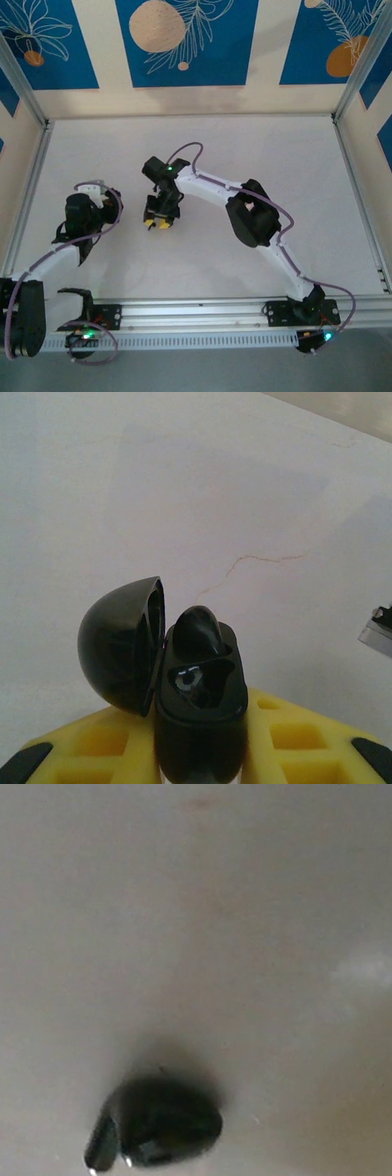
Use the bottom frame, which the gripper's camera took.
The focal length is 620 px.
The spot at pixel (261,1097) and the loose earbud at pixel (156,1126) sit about 0.016 meters from each other.
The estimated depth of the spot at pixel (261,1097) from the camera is 0.092 meters.
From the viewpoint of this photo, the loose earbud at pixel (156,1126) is 0.092 meters away.
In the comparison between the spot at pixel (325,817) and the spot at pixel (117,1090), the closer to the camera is the spot at pixel (325,817).
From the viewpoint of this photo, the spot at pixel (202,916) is 0.079 meters away.
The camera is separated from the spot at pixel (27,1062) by 0.109 meters.
